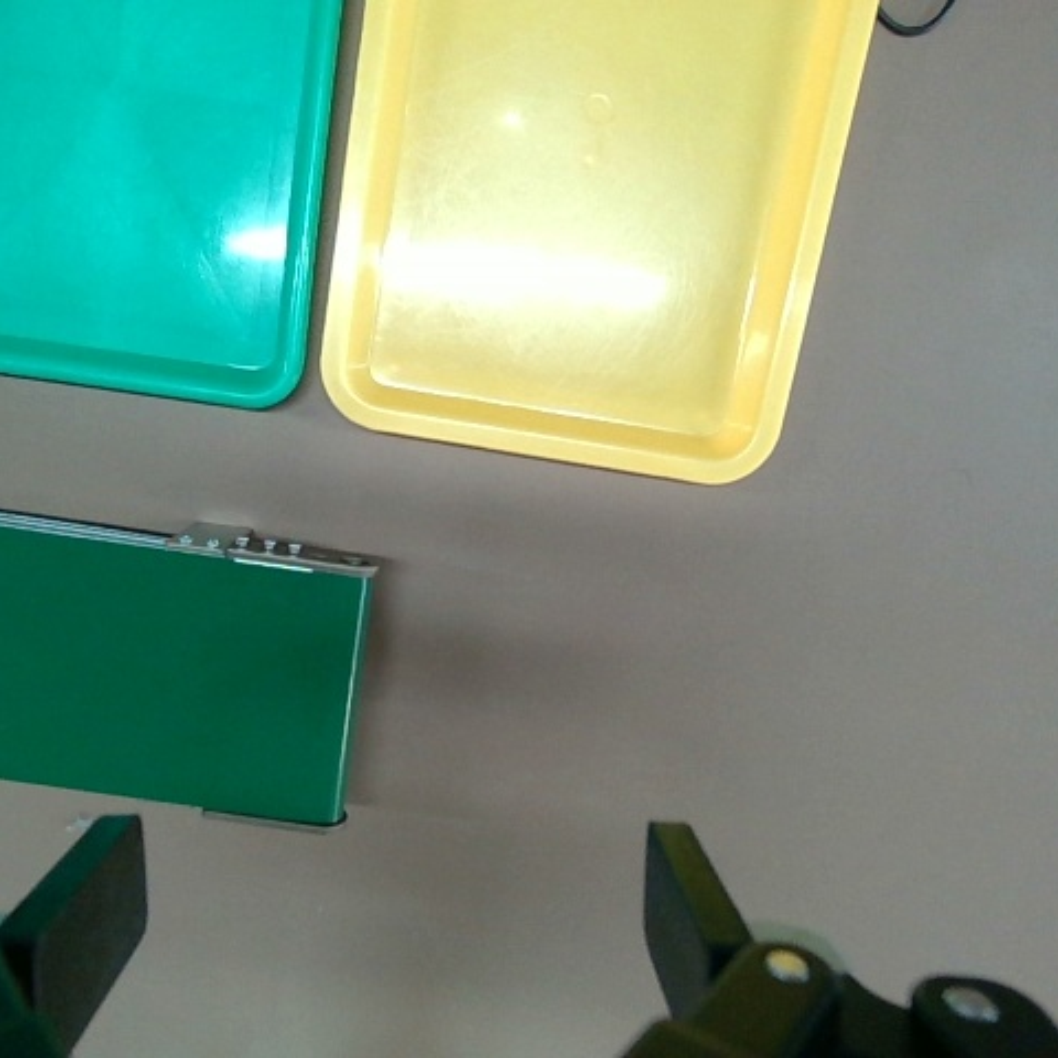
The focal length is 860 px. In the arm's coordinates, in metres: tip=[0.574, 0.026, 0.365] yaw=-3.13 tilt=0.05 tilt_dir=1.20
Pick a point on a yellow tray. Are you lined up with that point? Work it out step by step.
Yellow tray: pixel (598, 232)
Spot straight below the gripper: (447, 533)
Offset right in the picture ~ 0.089 m
Offset up in the picture ~ 0.176 m
Picture right, in the arm's axes = (cos(yaw), sin(yaw)) = (cos(-3.13), sin(-3.13)) = (-1.000, -0.012)
Picture up, in the arm's axes = (-sin(yaw), cos(yaw)) = (0.012, -1.000)
Move = offset right * picture right + offset up * picture up = 0.089 * (-1.000, -0.012) + 0.176 * (0.012, -1.000) = (-0.087, -0.177) m
Target = tip + move = (0.574, 0.026) + (-0.087, -0.177) = (0.487, -0.151) m
Distance to move = sqrt((-0.087)**2 + (-0.177)**2) = 0.197 m
Lined up (within 0.02 m)? 0.197 >= 0.02, so no
